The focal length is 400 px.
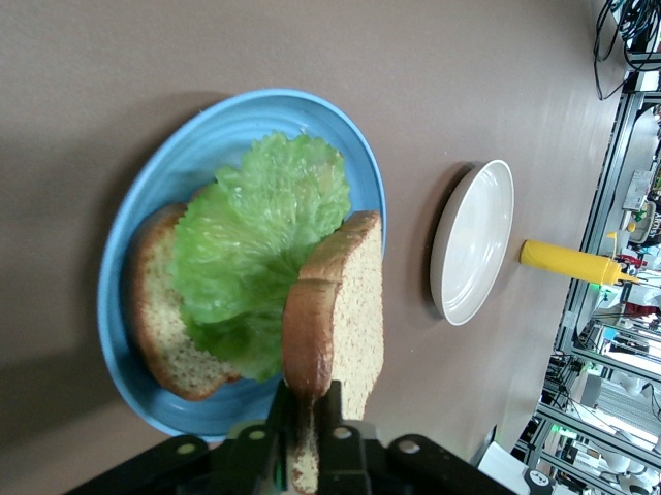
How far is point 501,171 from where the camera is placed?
0.479 meters

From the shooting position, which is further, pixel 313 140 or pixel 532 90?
pixel 532 90

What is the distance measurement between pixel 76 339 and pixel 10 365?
24 mm

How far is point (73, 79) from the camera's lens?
6.03 inches

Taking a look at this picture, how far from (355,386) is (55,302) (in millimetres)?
134

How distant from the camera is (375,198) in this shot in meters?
0.288

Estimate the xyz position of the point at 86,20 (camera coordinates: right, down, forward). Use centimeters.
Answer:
(-9.5, -8.9, 15.1)

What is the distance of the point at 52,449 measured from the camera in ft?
0.597

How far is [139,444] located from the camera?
0.712ft

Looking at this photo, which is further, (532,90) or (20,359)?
(532,90)

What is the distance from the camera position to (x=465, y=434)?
761 mm

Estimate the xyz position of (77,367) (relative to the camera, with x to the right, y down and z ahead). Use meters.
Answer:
(-0.117, 0.053, 0.182)

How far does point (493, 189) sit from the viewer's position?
501mm

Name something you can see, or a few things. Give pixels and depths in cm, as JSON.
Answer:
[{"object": "white plate", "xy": [473, 242], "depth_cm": 51.1}]

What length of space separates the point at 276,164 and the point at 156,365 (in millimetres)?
111

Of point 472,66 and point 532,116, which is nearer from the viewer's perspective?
point 472,66

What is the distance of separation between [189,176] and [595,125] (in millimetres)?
1126

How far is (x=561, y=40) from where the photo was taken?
604mm
